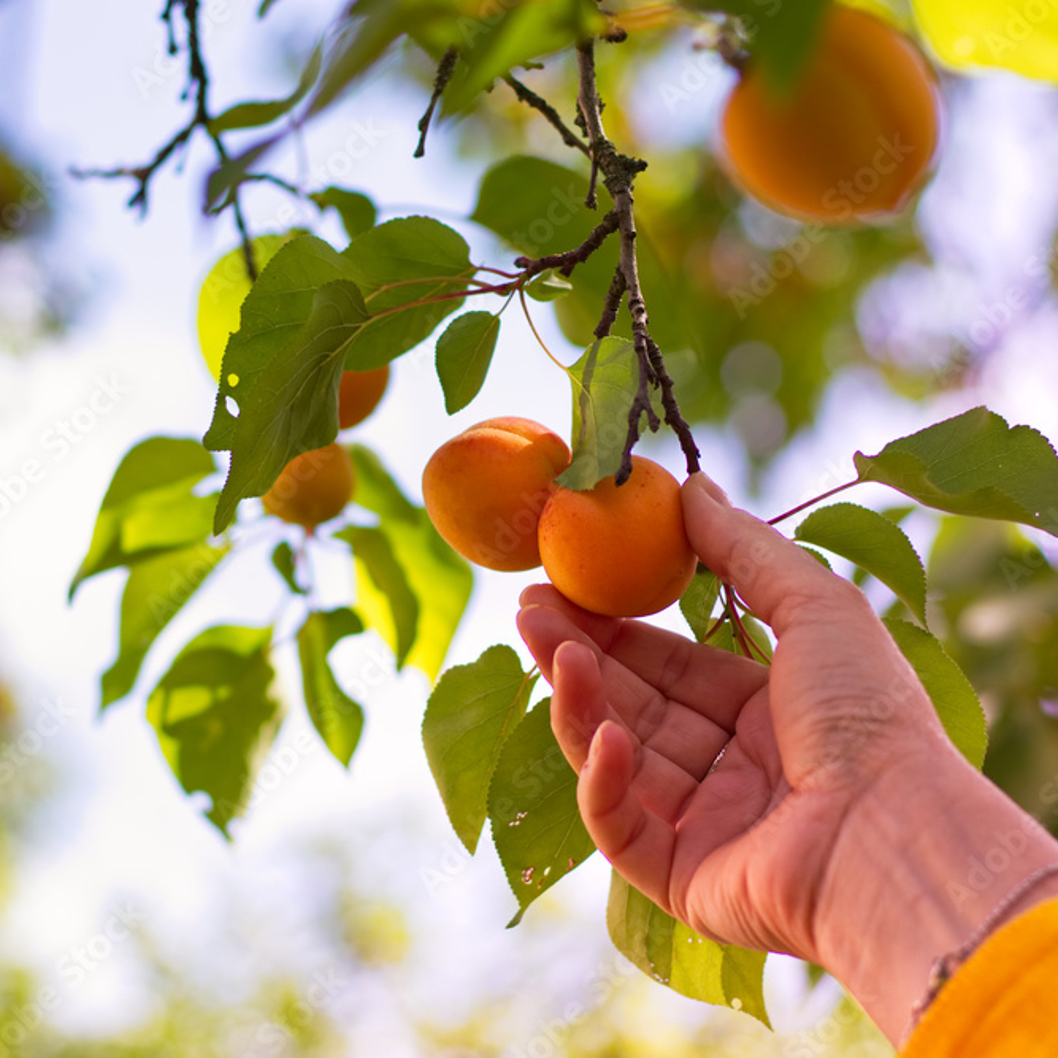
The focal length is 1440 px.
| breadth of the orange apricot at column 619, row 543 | 1.8 in. |
